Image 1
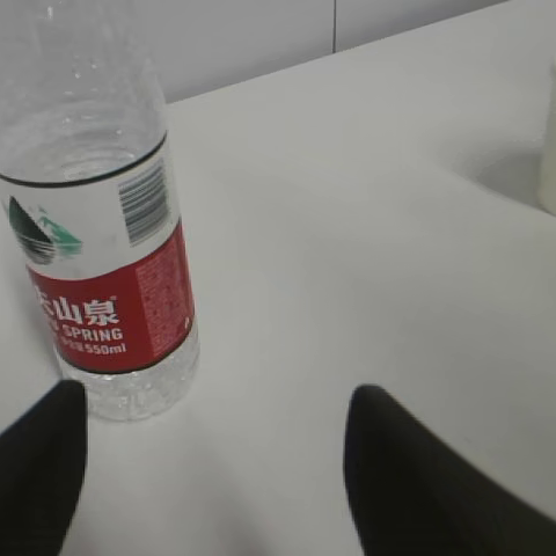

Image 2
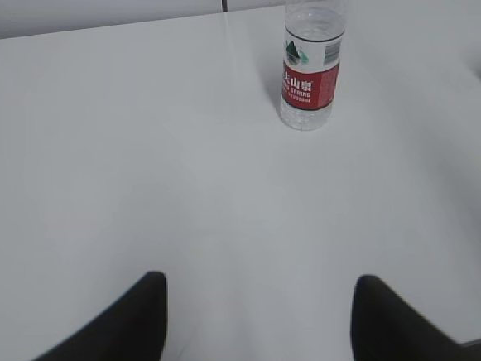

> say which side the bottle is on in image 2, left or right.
Right.
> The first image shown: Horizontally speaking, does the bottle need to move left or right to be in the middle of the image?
Right.
